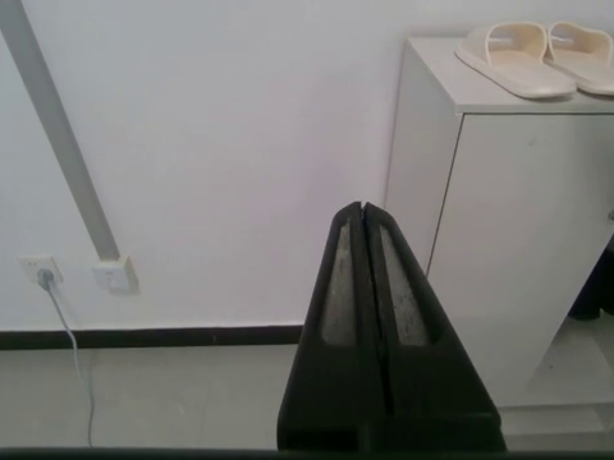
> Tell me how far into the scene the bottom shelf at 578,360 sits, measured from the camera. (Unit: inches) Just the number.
37
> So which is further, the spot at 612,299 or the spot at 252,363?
spot at 252,363
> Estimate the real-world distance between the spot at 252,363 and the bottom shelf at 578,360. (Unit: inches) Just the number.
31
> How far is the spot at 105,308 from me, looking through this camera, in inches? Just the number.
42
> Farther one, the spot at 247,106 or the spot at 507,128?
spot at 247,106
